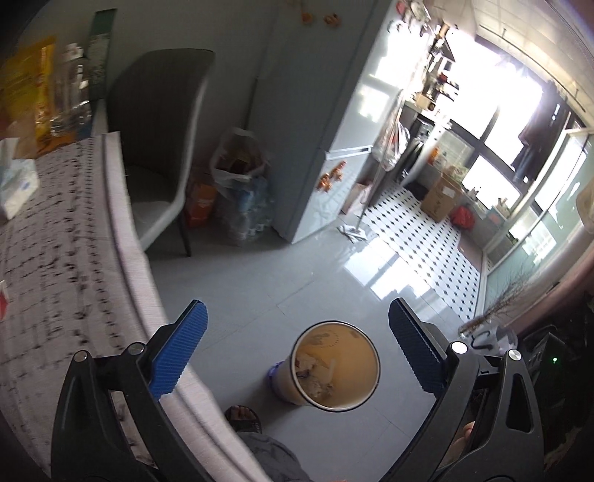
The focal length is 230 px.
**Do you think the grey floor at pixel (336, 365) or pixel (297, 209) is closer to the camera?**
grey floor at pixel (336, 365)

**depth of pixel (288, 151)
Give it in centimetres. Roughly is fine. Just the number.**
100

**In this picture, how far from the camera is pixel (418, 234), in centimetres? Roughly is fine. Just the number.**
182

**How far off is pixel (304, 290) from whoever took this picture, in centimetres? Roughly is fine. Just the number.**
110

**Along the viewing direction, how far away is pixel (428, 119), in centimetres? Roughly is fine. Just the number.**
136

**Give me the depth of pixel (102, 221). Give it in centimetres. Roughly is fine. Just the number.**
20

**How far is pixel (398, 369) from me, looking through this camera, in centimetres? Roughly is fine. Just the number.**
91

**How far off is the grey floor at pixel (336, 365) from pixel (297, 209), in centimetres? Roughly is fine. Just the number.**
74

